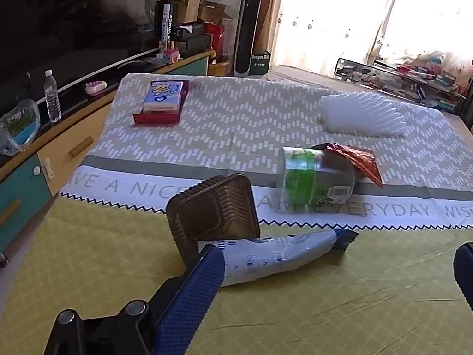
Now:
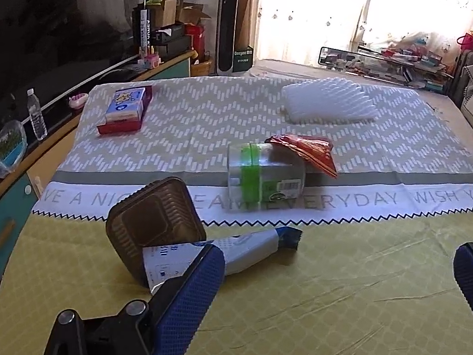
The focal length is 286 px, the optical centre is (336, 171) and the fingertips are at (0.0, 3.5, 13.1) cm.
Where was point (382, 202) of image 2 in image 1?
[417, 213]
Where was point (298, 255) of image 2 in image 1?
[346, 257]
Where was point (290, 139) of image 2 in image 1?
[343, 148]
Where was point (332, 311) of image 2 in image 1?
[379, 309]
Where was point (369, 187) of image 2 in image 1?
[405, 198]
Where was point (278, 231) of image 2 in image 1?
[336, 233]
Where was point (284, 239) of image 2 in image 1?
[338, 241]
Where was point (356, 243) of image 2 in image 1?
[397, 248]
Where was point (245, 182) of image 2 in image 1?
[299, 185]
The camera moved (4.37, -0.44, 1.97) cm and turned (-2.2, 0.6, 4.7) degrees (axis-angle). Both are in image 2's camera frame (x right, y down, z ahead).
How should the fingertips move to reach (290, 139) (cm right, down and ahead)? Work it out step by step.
In image 1: (343, 148)
Lens distortion: small
Without the rotation = (343, 148) rotated by (2.2, -0.6, -4.7) degrees = (338, 137)
Disparity in x = 338 - 290 = 48 px
Pixels from centre = 338 - 336 = 2 px
Depth = (focal length · move right - pixels from centre · move ahead) / disparity = (286 · 4.37 - 2 · 1.97) / 48 = (1249.82 - 3.94) / 48 = 1245.88 / 48 = 26.0 cm
Right of the camera = (x - centre x) · depth / focal length = (290 - 336) · 26.0 / 286 = -4.2 cm
Down from the camera = (y - centre y) · depth / focal length = (139 - 171) · 26.0 / 286 = -2.9 cm
From the fingertips = (right, down, depth) - fingertips = (-4.2, -2.9, 26.0) - (0.0, 3.5, 13.1) = (-4.2, -6.4, 12.9) cm
Between the fingers? no
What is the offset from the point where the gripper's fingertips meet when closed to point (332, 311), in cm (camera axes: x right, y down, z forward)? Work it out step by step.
In image 1: (379, 309)
Lens distortion: too large to triangulate
Depth ≈ 19.3 cm
Right of the camera ≈ -0.2 cm
Down from the camera ≈ 10.4 cm
From the fingertips = (right, down, depth) - fingertips = (-0.2, 10.4, 19.3) - (0.0, 3.5, 13.1) = (-0.2, 6.9, 6.2) cm
Between the fingers? no
